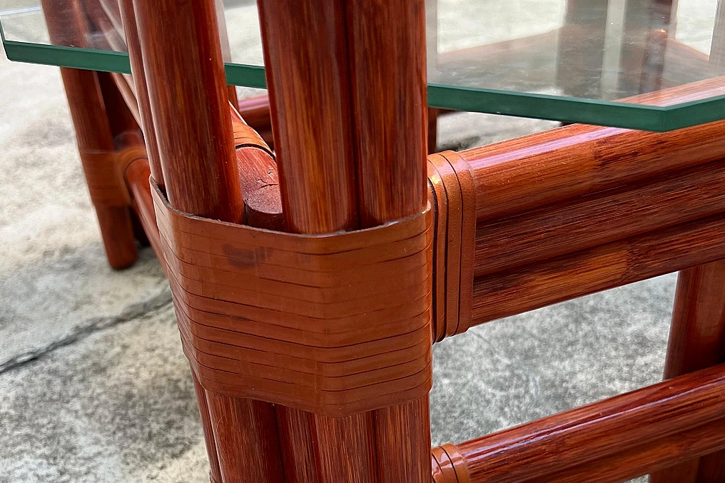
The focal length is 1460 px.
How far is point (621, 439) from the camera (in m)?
0.942
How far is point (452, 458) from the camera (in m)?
0.908
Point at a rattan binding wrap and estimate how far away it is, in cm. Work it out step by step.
Location: (303, 310)
Edges: (172, 282), (429, 337)
Size in the image = √((429 - 172)² + (337 - 282)²) = 263 px
Real size ≈ 13.6 cm
Distance = focal length × real size / size in the image = 1460 × 13.6 / 263 = 75.5 cm
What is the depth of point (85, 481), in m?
1.128
